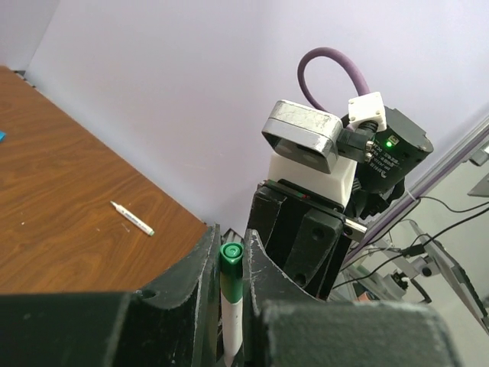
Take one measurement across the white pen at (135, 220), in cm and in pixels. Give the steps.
Actual size ≈ 11.3 cm
Edges: (111, 201), (153, 234)
Size in pixels = √((153 − 111)² + (234 − 201)²) = 53 px
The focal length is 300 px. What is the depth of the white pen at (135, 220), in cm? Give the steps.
Distance = focal length × actual size / size in pixels = 300 × 11.3 / 53 = 64.0 cm
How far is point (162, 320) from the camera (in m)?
0.055
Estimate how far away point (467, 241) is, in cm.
225.9
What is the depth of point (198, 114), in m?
0.805
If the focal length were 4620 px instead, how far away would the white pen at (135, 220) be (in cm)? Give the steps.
Distance = focal length × actual size / size in pixels = 4620 × 11.3 / 53 = 985.0 cm
